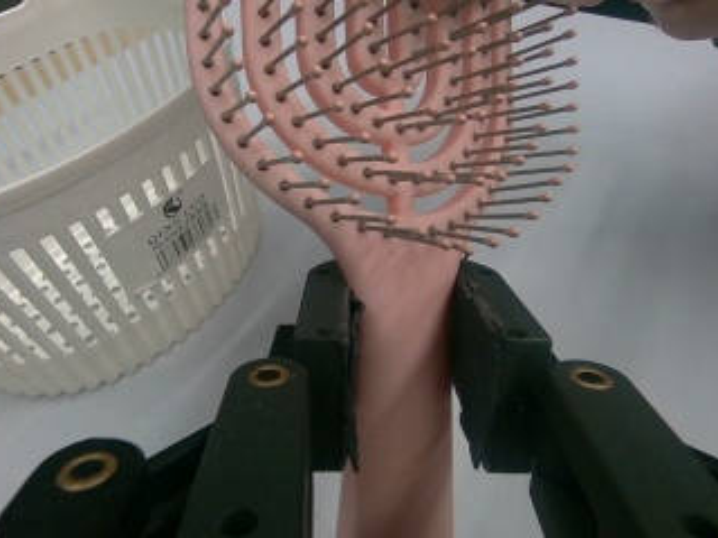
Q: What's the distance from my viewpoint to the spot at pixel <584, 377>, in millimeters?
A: Roughly 72 millimeters
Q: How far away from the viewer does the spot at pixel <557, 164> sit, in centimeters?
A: Roughly 28.9 centimeters
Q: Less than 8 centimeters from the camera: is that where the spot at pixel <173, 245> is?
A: No
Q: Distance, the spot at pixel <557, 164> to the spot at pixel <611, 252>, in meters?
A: Roughly 0.071 meters
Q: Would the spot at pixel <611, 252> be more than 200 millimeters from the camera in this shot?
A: Yes
